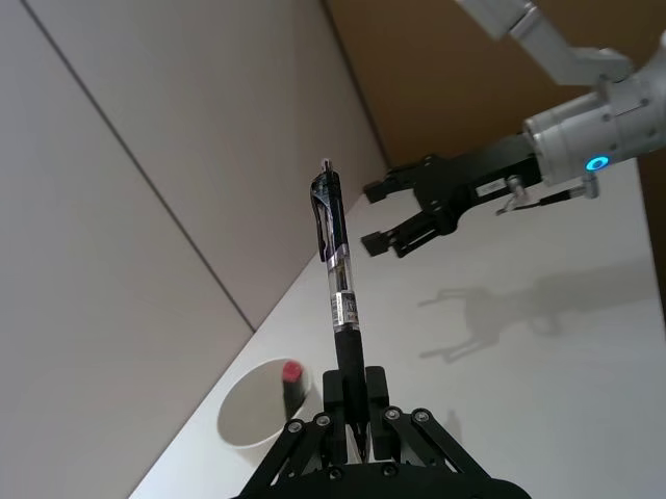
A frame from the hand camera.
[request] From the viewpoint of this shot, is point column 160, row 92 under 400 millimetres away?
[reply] no
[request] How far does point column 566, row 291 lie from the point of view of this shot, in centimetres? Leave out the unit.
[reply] 48.0
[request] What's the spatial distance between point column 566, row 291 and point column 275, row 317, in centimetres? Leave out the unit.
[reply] 40.8
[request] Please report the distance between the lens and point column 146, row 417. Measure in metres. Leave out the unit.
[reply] 0.528
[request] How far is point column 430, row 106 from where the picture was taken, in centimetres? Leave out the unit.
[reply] 88.6
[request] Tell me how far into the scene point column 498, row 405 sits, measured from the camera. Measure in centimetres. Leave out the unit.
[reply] 38.4
